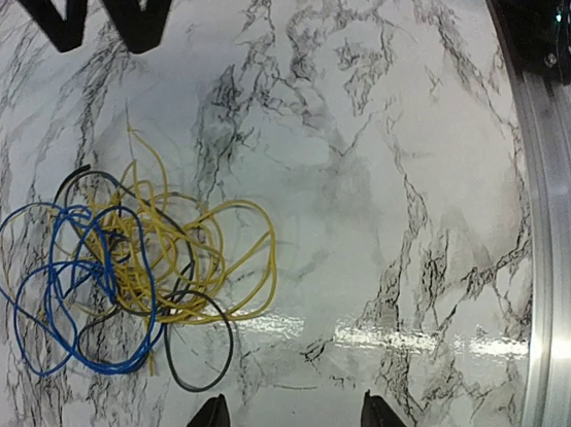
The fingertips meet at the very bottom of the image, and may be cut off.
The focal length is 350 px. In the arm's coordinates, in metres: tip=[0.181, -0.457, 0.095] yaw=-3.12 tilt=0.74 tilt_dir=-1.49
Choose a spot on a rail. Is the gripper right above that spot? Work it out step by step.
Rail: pixel (563, 288)
Where the gripper would land: (304, 382)
Error right in the picture: about 0.166 m
Error up in the picture: about 0.039 m
Picture right, in the arm's axes = (cos(yaw), sin(yaw)) = (cos(-3.12), sin(-3.12)) = (-1.000, -0.022)
Picture up, in the arm's axes = (-sin(yaw), cos(yaw)) = (0.022, -1.000)
Move = error right * picture right + error up * picture up = 0.166 * (-1.000, -0.022) + 0.039 * (0.022, -1.000) = (-0.165, -0.043) m
Target = tip + move = (0.181, -0.457) + (-0.165, -0.043) = (0.016, -0.500) m
Distance to move = sqrt((-0.165)^2 + (-0.043)^2) = 0.171 m
Lined up (within 0.02 m)? 0.171 >= 0.02, so no
